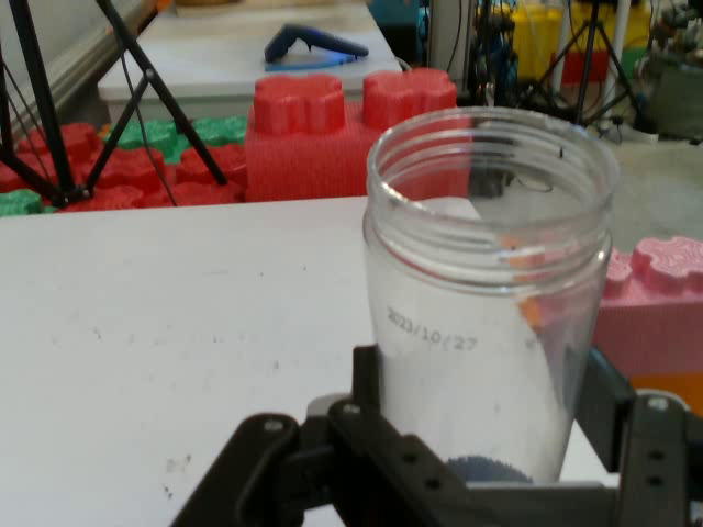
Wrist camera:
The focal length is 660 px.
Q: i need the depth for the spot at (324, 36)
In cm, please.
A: 139.5
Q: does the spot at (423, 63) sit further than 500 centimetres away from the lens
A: Nope.
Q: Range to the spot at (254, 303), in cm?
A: 63.7
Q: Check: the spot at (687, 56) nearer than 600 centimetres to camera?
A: Yep.
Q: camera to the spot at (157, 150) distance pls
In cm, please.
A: 112.9
